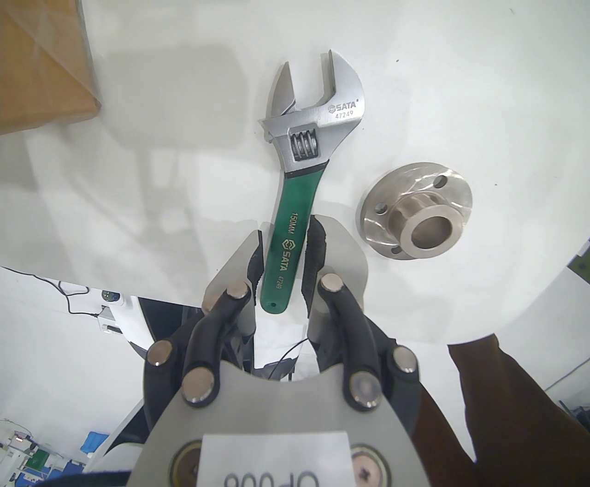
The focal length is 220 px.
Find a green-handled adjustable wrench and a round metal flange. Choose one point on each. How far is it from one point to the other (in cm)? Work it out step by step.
Green-handled adjustable wrench: at (306, 137), depth ≈ 10.2 cm
Round metal flange: at (416, 212), depth ≈ 9.9 cm
Offset across the image ≈ 6.2 cm
Depth offset = 10.2 - 9.9 = 0.3 cm
Distance = √(offset across the image² + depth offset²) = √(6.2² + 0.3²) = 6.2 cm
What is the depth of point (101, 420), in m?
1.905
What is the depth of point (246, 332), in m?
0.086
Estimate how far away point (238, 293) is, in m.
0.084
